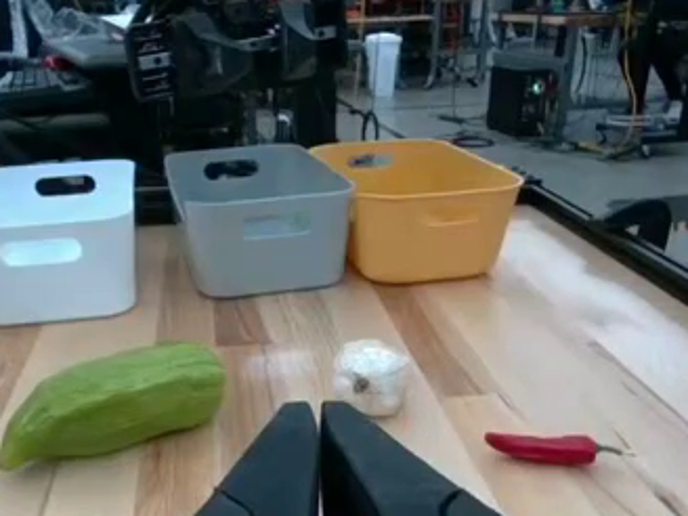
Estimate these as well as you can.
If you read the image row by row starting at the top edge, which of the garlic bulb or the red chili at x=567, y=449 comes up first? Answer: the garlic bulb
If you packed items into a bag while scanning the picture left to right, would the garlic bulb go in after the red chili at x=567, y=449? Answer: no
To push the garlic bulb closer to the red chili at x=567, y=449, which way in the camera image should the gripper shove it, left or right? Answer: right
